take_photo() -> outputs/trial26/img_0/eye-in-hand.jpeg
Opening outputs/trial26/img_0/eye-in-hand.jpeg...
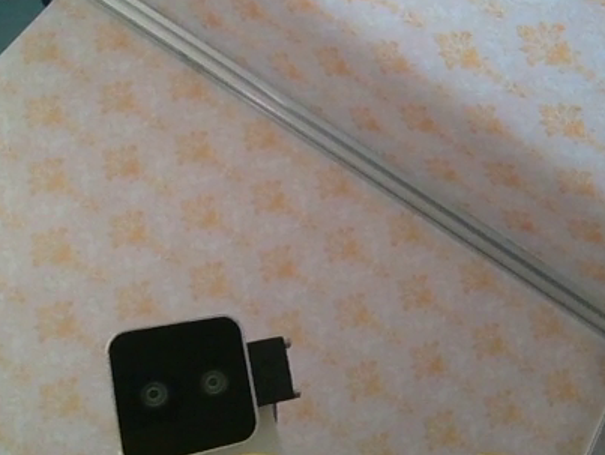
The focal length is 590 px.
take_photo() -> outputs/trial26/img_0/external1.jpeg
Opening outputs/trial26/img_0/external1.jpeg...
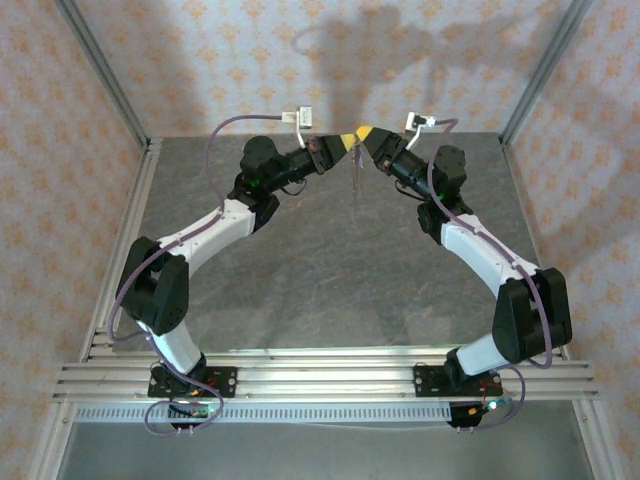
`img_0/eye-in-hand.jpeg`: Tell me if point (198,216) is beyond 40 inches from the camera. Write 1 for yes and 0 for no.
0
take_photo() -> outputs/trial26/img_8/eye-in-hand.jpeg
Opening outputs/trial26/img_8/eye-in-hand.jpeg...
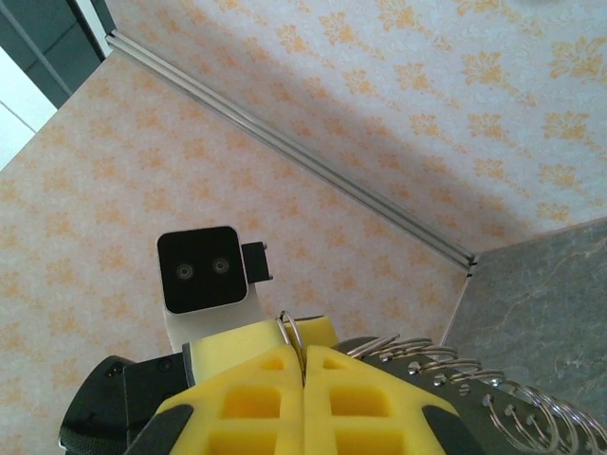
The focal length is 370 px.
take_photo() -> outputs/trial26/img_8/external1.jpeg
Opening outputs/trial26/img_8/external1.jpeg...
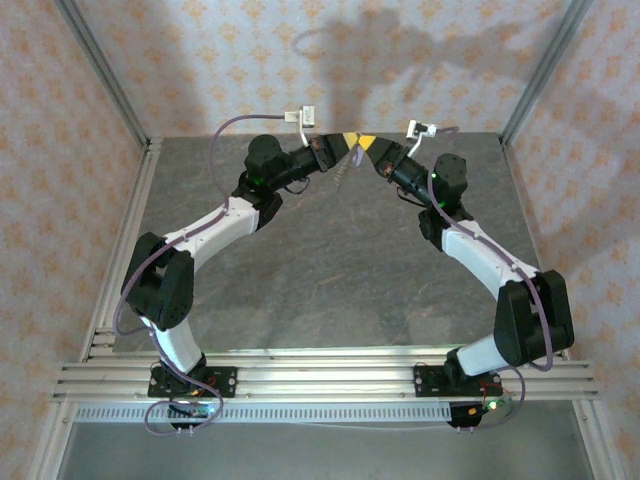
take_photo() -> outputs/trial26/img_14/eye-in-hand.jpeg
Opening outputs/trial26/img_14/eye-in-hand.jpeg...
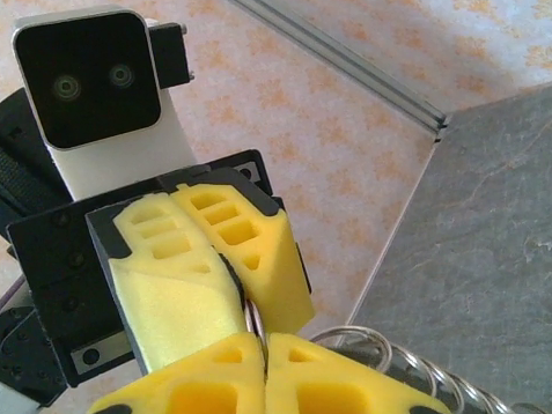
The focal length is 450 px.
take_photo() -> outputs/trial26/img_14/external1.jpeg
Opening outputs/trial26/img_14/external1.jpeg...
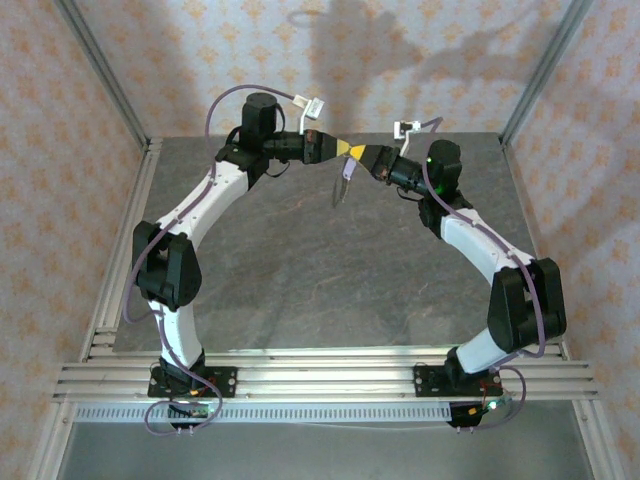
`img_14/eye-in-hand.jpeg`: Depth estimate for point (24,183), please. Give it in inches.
9
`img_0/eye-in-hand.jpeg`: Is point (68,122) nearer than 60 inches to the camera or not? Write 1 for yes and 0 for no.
1
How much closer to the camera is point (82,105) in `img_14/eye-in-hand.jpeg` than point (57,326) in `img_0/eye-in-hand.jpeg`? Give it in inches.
24
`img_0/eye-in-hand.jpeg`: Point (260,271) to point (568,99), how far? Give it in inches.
17
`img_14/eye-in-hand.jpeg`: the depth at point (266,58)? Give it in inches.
30
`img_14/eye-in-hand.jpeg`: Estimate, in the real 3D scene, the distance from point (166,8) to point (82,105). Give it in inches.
26
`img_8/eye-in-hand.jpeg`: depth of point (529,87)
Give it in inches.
17
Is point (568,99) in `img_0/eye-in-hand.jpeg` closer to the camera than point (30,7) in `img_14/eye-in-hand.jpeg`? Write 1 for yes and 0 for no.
1
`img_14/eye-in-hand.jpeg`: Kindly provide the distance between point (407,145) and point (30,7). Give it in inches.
27
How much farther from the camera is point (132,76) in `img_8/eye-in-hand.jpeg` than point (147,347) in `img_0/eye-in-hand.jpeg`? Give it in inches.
25
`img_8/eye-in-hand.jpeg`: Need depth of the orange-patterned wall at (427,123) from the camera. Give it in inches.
22
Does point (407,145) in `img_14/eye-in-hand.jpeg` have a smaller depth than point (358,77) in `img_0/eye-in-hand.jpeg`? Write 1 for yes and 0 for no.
0
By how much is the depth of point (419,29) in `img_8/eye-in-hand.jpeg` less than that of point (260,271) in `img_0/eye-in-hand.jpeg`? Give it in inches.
14
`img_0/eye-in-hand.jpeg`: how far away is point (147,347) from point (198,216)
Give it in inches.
25
